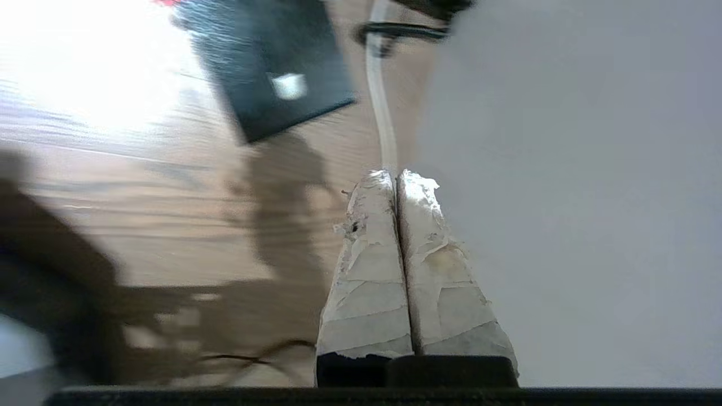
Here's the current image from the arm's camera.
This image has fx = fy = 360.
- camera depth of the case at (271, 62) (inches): 16.8
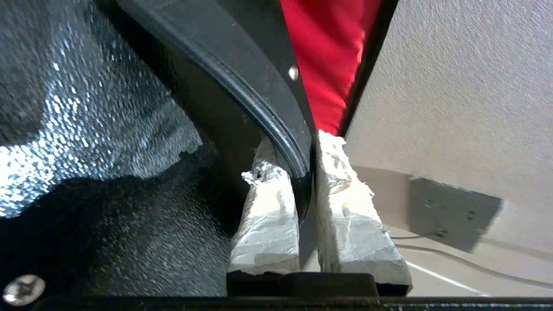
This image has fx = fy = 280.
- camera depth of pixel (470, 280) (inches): 19.7
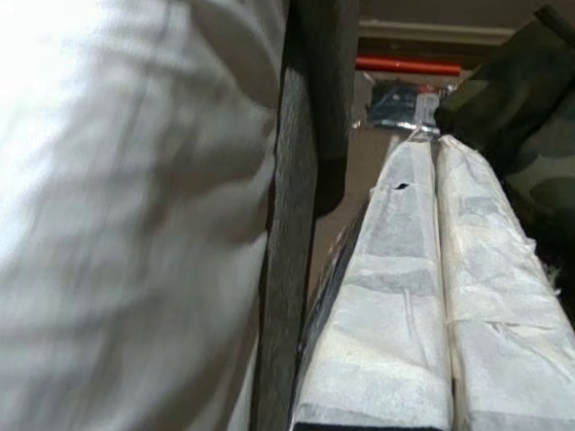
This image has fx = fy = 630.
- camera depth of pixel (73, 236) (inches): 8.3
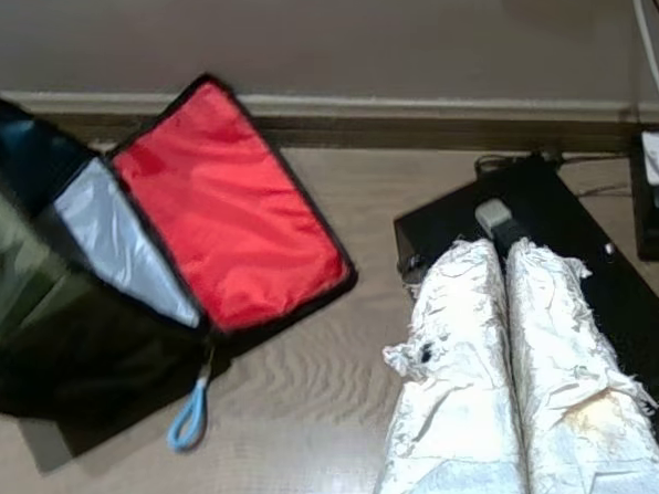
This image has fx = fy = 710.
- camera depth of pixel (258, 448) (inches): 28.6
